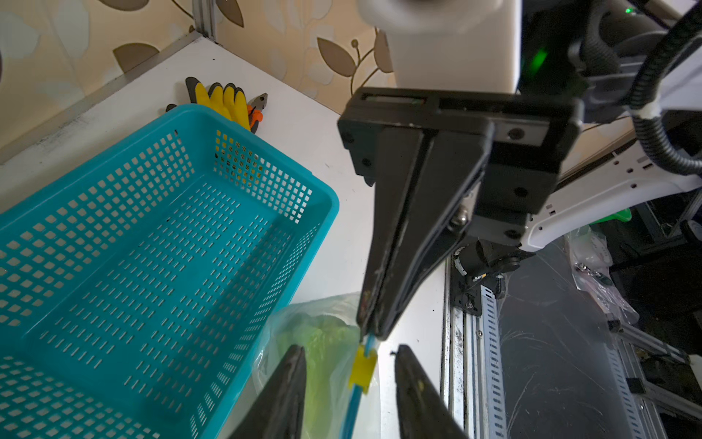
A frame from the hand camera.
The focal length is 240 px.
The distance separating the basket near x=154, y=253 from the fingertips is 0.367 meters.
